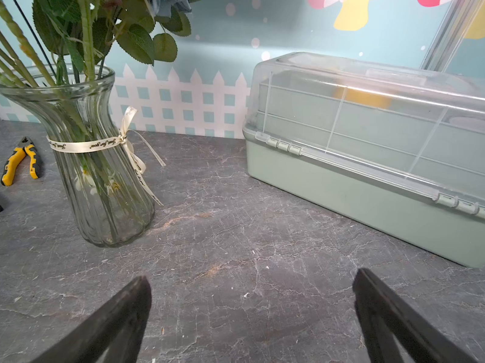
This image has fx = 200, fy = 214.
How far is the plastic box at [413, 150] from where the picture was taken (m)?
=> 0.273 m
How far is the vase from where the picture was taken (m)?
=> 0.268 m
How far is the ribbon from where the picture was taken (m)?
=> 0.227 m
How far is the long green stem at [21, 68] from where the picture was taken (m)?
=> 0.186 m
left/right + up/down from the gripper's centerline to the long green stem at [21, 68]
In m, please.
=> 0.210 m left and 0.087 m up
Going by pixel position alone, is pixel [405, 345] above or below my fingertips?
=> below
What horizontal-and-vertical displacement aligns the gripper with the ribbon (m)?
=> 0.183 m left and 0.013 m up
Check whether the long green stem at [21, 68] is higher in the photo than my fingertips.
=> yes
